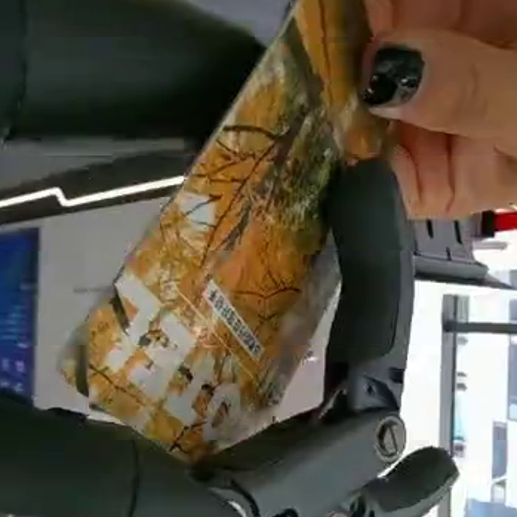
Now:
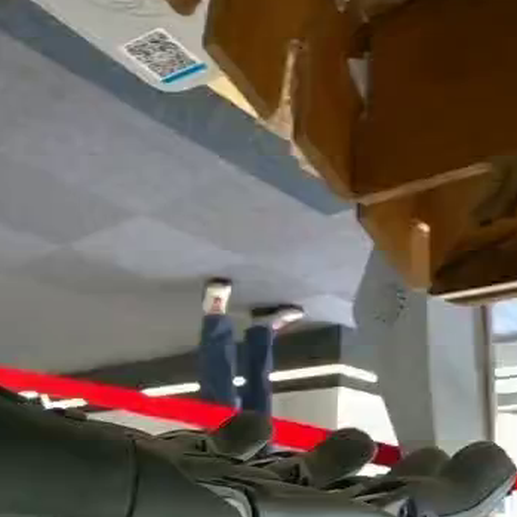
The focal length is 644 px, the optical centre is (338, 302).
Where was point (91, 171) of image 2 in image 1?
out of view
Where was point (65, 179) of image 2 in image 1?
out of view
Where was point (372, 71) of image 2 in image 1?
out of view
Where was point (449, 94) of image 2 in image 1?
out of view
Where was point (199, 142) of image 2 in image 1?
out of view
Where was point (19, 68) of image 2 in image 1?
out of view
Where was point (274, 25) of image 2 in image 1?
out of view
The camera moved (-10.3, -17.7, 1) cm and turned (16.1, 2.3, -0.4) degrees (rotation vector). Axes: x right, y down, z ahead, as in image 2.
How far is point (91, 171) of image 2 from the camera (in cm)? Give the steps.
Match in image 1: out of view, so can't triangulate
Estimated depth ≈ 194.7 cm
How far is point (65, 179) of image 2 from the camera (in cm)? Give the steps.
Match in image 1: out of view, so can't triangulate
Estimated depth ≈ 200.9 cm
